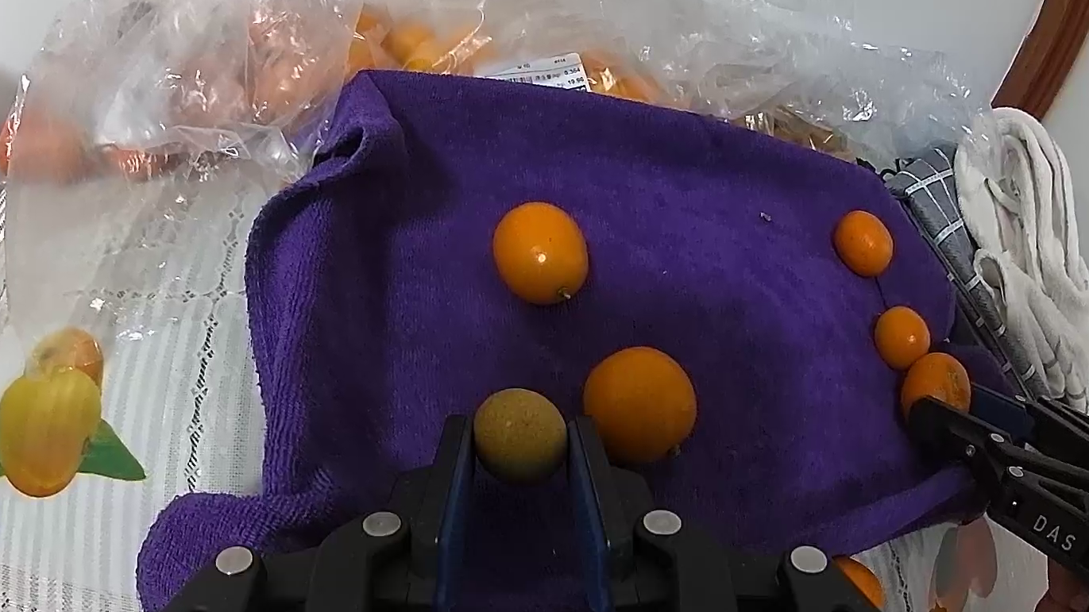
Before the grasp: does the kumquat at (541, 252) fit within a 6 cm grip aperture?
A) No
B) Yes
B
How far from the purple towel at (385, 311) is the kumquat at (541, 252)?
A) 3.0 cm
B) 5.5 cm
B
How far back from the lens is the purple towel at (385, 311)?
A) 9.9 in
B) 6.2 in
B
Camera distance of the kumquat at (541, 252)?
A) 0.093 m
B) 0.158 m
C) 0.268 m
B
